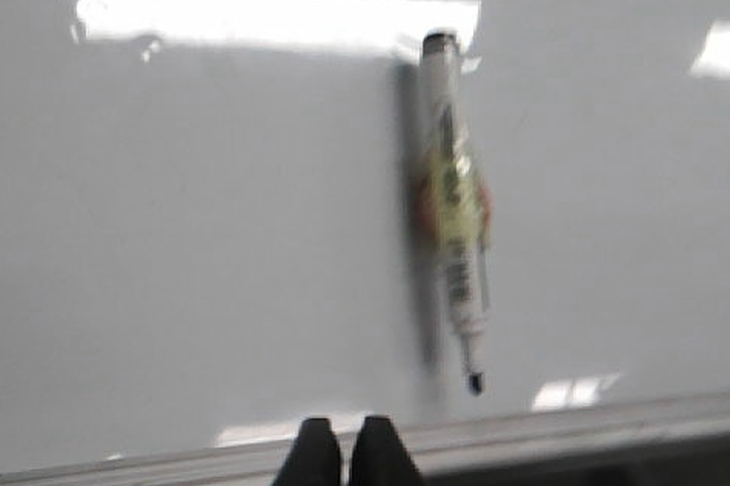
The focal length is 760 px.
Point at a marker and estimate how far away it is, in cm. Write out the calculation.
Pixel: (452, 173)
Endpoints: (433, 33), (483, 383)
Size in pixels = √((483 − 433)² + (383 − 33)²) = 354 px
Real size ≈ 13.7 cm
Distance = focal length × real size ÷ size in pixels = 760 × 13.7 ÷ 354 = 29.4 cm
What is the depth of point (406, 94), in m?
0.293
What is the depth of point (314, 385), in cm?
27.2
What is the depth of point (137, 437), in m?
0.249
